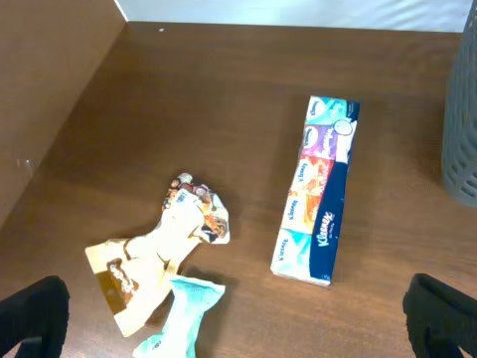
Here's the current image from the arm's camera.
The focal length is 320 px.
Would a 10 centimetres advance of the TCP along its approach vector fall short of the long tissue pack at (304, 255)? Return a boolean. true
Relative to my fingertips, how far to the side is the long tissue pack? right by 6.7 centimetres
